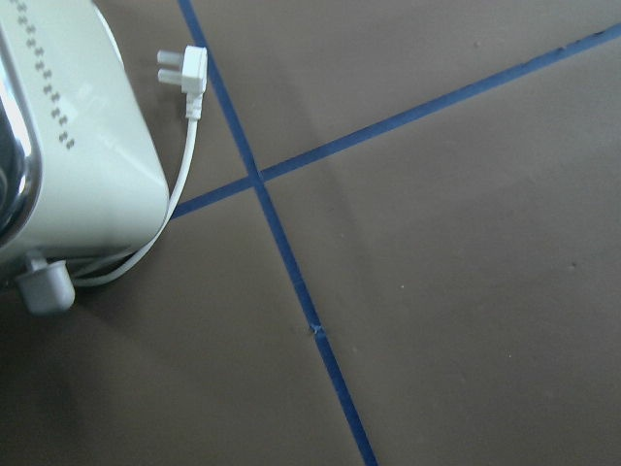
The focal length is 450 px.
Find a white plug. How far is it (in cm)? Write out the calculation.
Pixel: (190, 73)
Endpoints: (165, 83), (206, 83)
Span in pixels = 206 - 165 = 41 px
Physical span: about 3.4 cm
Distance = focal length * physical span / span in pixels = 450 * 3.4 / 41 = 37.3 cm
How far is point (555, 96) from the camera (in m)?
0.358
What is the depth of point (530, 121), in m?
0.358
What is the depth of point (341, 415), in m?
0.362
